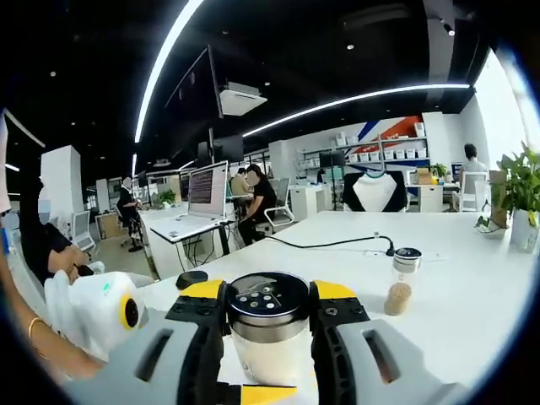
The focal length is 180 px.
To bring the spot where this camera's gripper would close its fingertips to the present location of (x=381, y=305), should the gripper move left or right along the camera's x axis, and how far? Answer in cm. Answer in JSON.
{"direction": "right", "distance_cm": 21.4}

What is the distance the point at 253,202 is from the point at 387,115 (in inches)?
176.79

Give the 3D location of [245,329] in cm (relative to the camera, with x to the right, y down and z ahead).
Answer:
(-1.3, 7.1, 8.0)

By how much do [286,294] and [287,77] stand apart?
3.459m

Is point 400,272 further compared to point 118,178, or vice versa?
point 118,178

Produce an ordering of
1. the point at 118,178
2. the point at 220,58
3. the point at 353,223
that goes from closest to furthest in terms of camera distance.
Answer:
the point at 353,223 → the point at 220,58 → the point at 118,178

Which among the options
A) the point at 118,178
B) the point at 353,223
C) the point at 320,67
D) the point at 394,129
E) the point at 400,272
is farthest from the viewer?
the point at 118,178

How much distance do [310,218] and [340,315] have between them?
100.6cm

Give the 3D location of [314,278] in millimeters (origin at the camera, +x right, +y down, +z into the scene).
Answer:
(120, 199, 417)

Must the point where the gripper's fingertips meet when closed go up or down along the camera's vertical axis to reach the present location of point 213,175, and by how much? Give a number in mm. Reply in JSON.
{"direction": "up", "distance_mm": 174}

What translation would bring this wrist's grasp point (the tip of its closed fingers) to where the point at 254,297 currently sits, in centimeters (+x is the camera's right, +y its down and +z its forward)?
(-1.9, -0.1, -3.7)

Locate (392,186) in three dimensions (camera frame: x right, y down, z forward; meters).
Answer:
(0.824, -0.098, 0.960)

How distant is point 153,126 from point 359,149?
18.191ft

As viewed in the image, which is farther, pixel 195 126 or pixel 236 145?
pixel 236 145

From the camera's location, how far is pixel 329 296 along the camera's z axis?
0.262 feet

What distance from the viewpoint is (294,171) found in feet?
18.906

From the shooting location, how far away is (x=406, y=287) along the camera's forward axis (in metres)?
0.207

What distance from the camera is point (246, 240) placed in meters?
2.285

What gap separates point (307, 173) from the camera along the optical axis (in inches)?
220.89

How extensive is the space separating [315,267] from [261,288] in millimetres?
428

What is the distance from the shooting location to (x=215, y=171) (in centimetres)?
75.5

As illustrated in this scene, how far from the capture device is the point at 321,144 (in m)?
5.271

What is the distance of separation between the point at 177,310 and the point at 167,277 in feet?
7.077

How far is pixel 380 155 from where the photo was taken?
12.990 feet

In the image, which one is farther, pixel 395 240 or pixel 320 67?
pixel 320 67

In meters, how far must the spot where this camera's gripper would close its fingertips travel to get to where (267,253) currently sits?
0.513

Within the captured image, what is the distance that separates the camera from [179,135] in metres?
0.789
